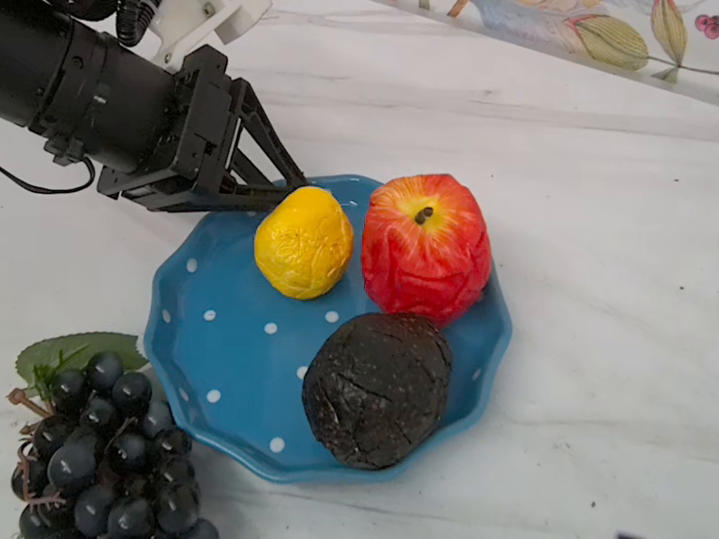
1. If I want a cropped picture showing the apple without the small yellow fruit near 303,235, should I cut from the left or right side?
Left
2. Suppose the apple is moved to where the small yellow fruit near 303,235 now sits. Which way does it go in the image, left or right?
Left
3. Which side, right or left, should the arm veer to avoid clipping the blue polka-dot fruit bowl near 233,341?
Right
